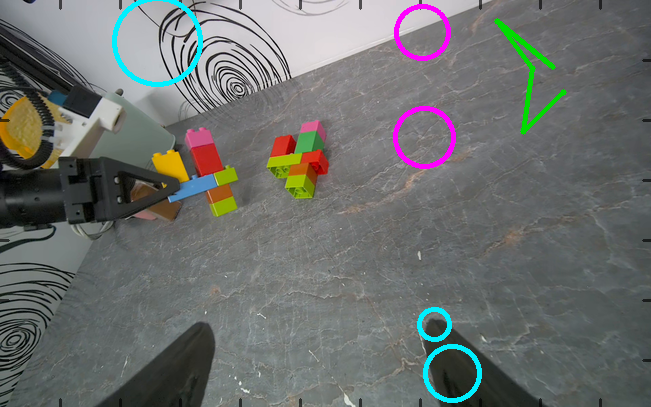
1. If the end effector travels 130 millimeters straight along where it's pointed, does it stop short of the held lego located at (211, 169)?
Yep
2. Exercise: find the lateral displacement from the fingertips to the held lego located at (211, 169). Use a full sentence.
Measured left/right from the fingertips, the held lego located at (211, 169) sits 158 millimeters left.
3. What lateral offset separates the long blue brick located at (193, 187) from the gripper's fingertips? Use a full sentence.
The off-center distance of the long blue brick located at (193, 187) from the gripper centerline is 177 millimeters left.
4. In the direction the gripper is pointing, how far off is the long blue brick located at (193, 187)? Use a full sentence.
The forward offset of the long blue brick located at (193, 187) from the gripper's fingertips along the tool axis is 228 millimeters.
